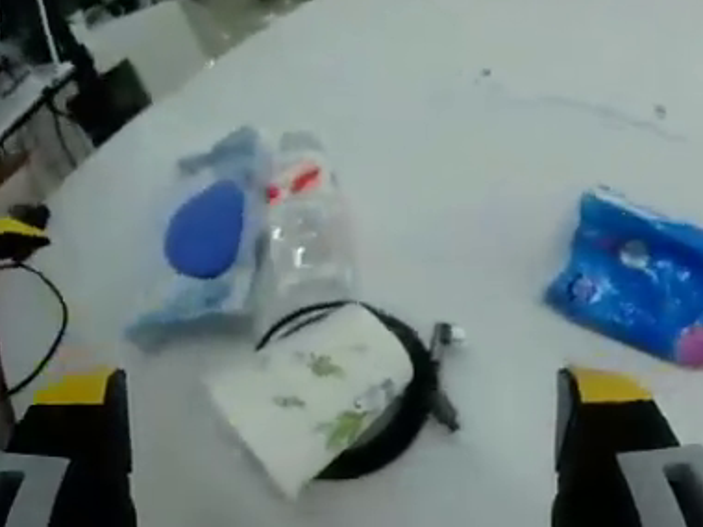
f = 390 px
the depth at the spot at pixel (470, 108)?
About 34.6 cm.

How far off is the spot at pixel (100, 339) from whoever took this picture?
About 28.5 cm.

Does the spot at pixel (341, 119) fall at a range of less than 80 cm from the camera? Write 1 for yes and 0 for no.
1

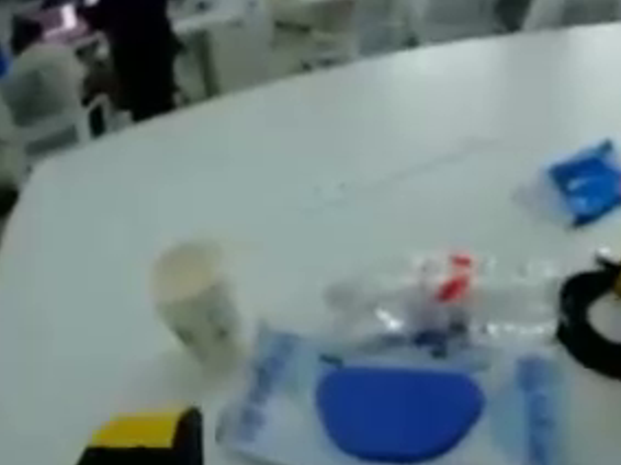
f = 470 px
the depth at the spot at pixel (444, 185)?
About 52.2 cm.

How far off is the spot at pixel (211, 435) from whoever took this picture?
About 30.2 cm.

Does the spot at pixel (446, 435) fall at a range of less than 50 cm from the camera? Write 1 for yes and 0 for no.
1

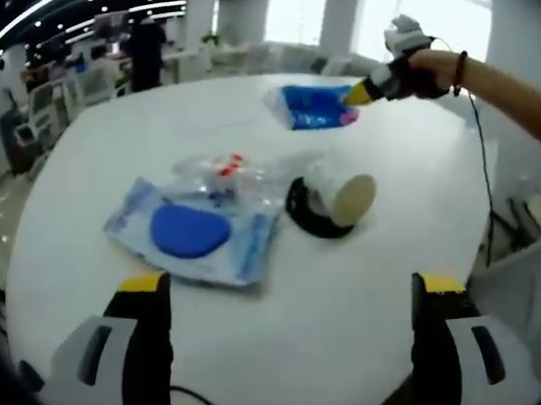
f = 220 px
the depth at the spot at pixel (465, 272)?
About 20.2 cm.

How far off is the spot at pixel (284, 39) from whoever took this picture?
About 311.5 cm.

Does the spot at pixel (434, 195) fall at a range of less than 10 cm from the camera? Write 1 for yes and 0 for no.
0

